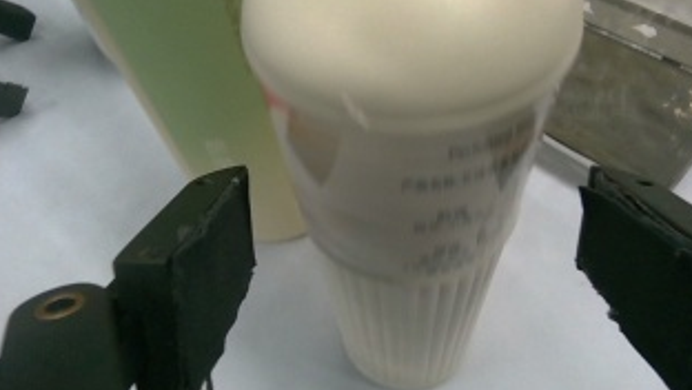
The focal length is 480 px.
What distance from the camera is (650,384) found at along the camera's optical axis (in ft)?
0.629

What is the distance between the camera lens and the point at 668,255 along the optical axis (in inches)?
2.83

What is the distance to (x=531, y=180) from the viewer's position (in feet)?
0.818

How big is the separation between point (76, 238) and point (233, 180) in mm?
208

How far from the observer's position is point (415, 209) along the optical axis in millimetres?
97

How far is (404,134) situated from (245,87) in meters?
0.093

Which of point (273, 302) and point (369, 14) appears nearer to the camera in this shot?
point (369, 14)

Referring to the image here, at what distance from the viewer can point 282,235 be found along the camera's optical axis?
240 mm

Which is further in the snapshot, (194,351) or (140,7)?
(140,7)

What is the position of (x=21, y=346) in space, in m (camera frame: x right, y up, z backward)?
(-0.038, -0.018, -0.060)

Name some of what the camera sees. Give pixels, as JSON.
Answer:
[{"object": "clear-walled tray", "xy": [682, 58]}]

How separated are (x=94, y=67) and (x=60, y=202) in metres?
0.112

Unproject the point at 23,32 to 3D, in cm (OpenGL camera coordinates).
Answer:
(-23.3, 11.9, -35.5)

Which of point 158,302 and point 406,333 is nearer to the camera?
point 158,302

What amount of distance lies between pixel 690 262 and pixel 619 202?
18mm

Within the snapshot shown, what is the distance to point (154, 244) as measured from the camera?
0.237 feet

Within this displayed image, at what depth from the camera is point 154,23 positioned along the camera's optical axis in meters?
0.135

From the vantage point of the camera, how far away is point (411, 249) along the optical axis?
10.9 cm
